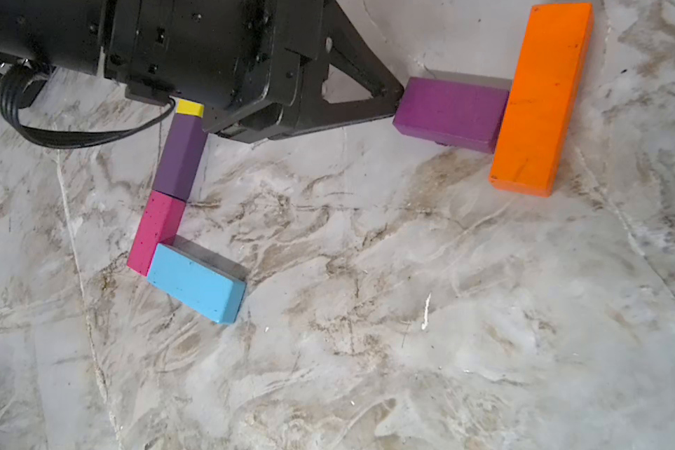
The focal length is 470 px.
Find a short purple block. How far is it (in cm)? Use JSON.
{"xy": [448, 112], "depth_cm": 25.3}
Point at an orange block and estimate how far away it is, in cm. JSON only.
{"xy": [546, 83], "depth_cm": 23.0}
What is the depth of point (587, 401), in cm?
20.9
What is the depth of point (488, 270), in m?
0.24
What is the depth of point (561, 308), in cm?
22.1
